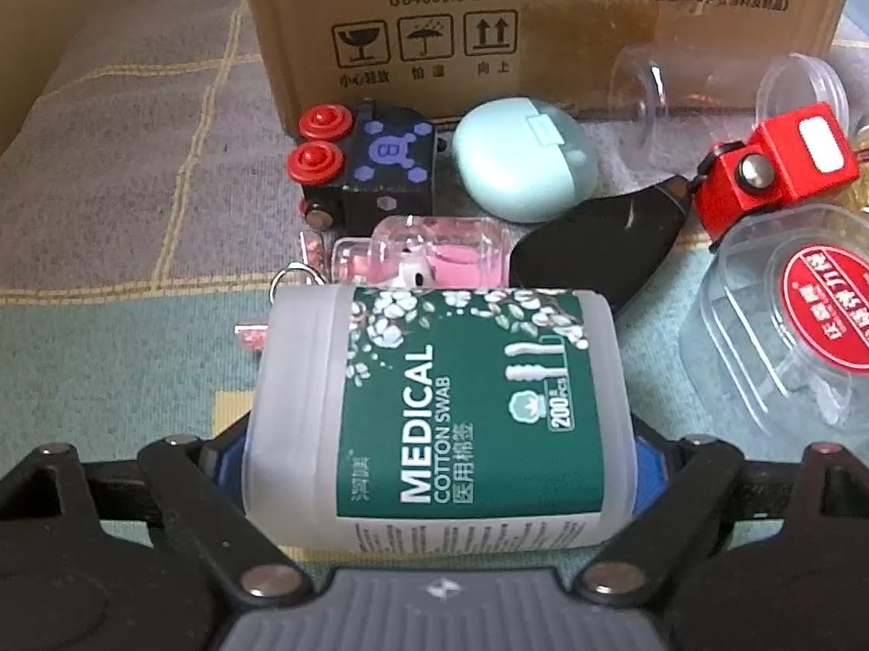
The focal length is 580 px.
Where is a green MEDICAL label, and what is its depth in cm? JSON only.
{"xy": [469, 407], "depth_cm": 11.8}
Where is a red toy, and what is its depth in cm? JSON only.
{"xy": [795, 156], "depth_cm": 15.2}
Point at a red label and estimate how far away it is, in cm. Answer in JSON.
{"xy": [838, 300], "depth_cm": 13.4}
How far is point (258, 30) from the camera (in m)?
0.192
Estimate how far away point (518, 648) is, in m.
0.049
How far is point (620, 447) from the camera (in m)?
0.112
